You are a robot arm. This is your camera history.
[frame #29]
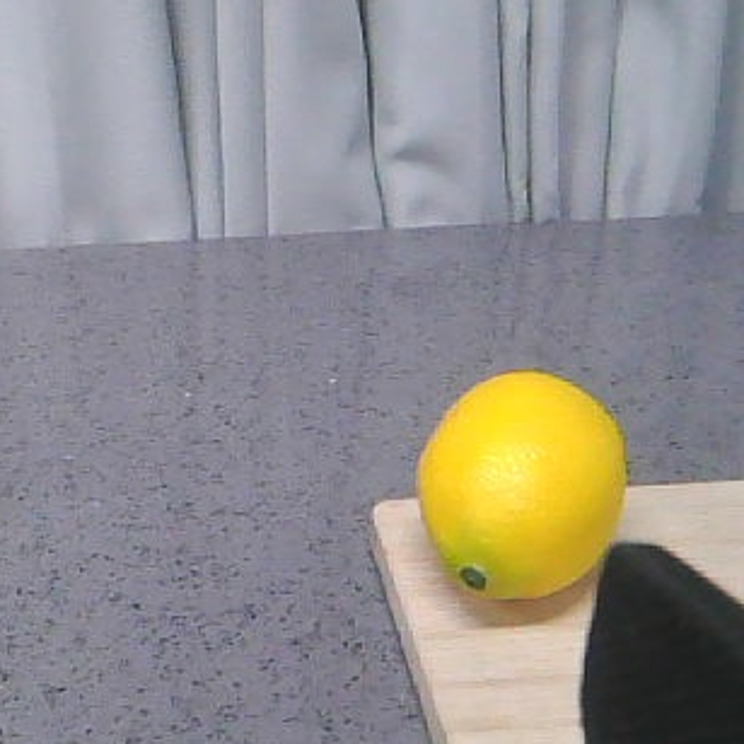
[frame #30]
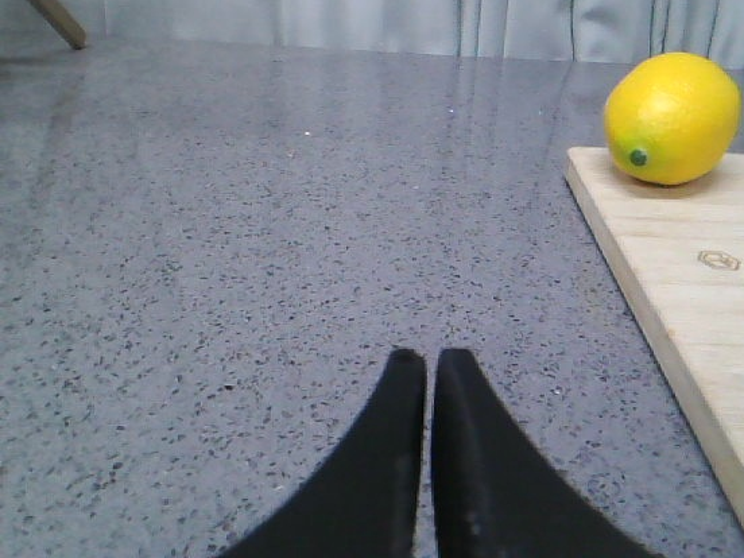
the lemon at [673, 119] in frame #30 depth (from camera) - 326 mm
